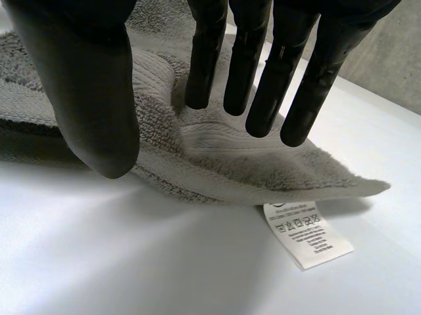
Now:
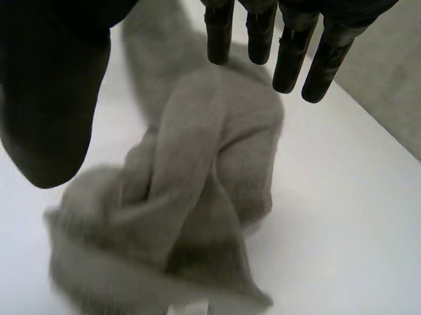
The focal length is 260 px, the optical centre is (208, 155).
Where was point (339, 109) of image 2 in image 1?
[340, 87]
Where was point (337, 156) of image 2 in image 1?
[375, 132]
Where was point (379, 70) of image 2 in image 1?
[361, 43]
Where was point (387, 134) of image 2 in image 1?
[391, 103]
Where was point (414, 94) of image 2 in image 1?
[406, 57]
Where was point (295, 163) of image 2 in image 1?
[347, 149]
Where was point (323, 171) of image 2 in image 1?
[376, 150]
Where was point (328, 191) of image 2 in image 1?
[397, 170]
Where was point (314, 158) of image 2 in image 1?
[359, 139]
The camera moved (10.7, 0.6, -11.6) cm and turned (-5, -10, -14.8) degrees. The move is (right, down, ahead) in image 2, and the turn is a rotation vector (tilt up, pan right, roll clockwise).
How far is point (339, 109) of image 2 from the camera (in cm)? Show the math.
Same point in image 1: (340, 87)
Lens distortion: small
Without the rotation = (340, 87) rotated by (5, 10, 14.8) degrees = (426, 101)
Shift in x = 426 - 339 = 87 px
Pixels from centre = 426 - 208 = 218 px
Depth = (focal length * move right - pixels from centre * move ahead) / shift = (260 * 10.7 - 218 * (-11.6)) / 87 = (2782 - (-2528.8)) / 87 = 5310.8 / 87 = 61.0 cm
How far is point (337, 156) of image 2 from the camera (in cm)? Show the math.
Same point in image 1: (375, 132)
Lens distortion: small
Without the rotation = (375, 132) rotated by (5, 10, 14.8) degrees = (452, 161)
Shift in x = 452 - 337 = 115 px
Pixels from centre = 452 - 208 = 244 px
Depth = (focal length * move right - pixels from centre * move ahead) / shift = (260 * 10.7 - 244 * (-11.6)) / 115 = (2782 - (-2830.4)) / 115 = 5612.4 / 115 = 48.8 cm
